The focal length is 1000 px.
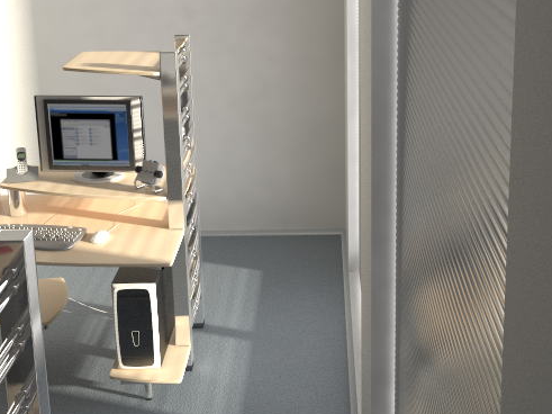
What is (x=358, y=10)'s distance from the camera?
538 centimetres

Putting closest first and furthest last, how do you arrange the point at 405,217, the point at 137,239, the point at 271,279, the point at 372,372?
the point at 405,217 < the point at 372,372 < the point at 137,239 < the point at 271,279

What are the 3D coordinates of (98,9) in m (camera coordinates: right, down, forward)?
(-1.11, -1.23, 6.25)

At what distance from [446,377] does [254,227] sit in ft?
16.6

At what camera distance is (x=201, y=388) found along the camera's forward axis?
15.6 ft

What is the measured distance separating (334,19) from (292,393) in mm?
2546

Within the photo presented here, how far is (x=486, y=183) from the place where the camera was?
1189 millimetres

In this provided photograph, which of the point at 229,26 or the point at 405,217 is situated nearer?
the point at 405,217

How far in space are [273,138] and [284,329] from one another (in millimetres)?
1577

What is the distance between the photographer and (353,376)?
4.76 metres

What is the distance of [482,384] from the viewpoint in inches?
49.3

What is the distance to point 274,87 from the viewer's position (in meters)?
6.36

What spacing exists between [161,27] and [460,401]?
5.09m

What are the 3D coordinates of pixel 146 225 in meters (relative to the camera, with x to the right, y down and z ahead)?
(-0.60, 0.08, 4.75)

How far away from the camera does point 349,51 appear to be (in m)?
5.46

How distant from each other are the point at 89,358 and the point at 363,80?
8.29ft

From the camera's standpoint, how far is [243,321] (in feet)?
17.8

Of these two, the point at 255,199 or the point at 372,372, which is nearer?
the point at 372,372

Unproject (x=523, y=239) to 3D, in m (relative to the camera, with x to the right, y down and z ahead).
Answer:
(0.16, 0.02, 0.63)

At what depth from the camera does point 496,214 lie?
3.70ft

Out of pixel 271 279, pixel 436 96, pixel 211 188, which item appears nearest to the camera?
pixel 436 96

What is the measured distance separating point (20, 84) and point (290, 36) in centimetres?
174

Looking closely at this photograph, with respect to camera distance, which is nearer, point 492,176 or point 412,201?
point 492,176
